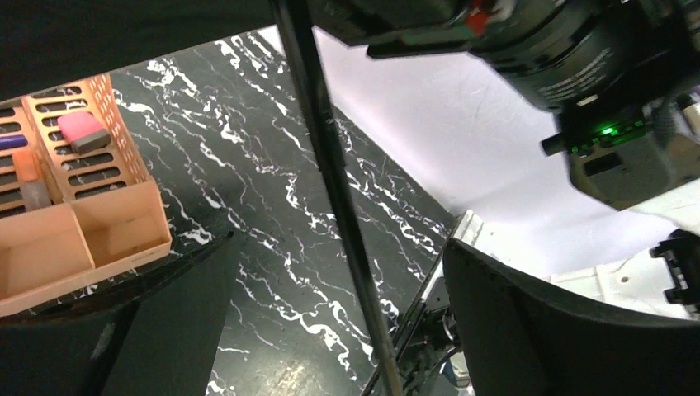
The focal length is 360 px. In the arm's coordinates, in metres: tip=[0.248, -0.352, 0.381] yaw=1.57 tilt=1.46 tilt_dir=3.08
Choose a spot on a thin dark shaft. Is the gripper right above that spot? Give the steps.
Thin dark shaft: at (317, 113)
Where the gripper would land: (201, 363)
Offset right in the picture ≈ -0.032 m (measured parallel to the ground, though from here the point appears right of the landing spot)
Offset up in the picture ≈ 0.014 m
Picture right, in the arm's axes = (cos(yaw), sin(yaw)) = (cos(1.57), sin(1.57)) = (0.001, 1.000)
Picture up, in the arm's axes = (-sin(yaw), cos(yaw)) = (-1.000, 0.001)
Move = offset right × picture right + offset up × picture up = -0.032 × (0.001, 1.000) + 0.014 × (-1.000, 0.001) = (-0.014, -0.032) m
Goal = tip + move = (0.248, -0.352) + (-0.014, -0.032) = (0.234, -0.384) m
Distance to move = √((-0.014)² + (-0.032)²) = 0.035 m
Lined up (within 0.02 m)? 0.035 ≥ 0.02, so no
